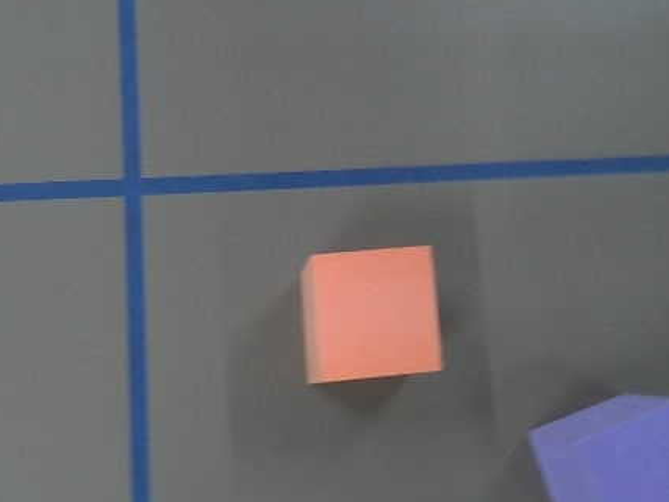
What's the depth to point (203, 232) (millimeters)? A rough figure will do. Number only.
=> 399
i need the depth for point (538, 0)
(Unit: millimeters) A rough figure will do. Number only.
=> 454
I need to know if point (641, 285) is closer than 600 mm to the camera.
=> yes
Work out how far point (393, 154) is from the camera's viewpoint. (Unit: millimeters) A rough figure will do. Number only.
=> 423
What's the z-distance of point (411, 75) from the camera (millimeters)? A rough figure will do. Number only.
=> 433
